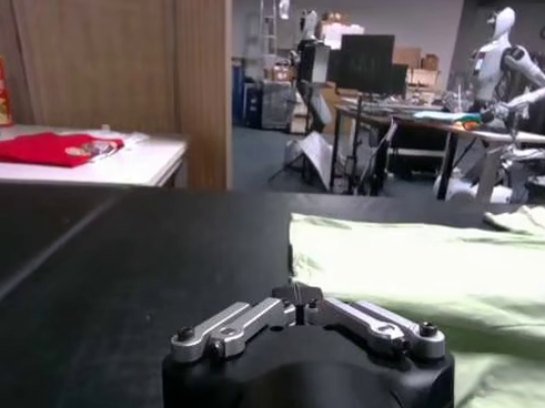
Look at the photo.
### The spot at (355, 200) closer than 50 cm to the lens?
no

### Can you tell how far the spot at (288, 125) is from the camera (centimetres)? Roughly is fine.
around 634 cm

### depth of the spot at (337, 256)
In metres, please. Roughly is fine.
around 0.43 m

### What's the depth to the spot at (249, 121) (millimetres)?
around 7046 mm

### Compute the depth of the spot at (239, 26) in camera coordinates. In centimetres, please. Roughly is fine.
around 735 cm

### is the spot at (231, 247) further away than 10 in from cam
yes

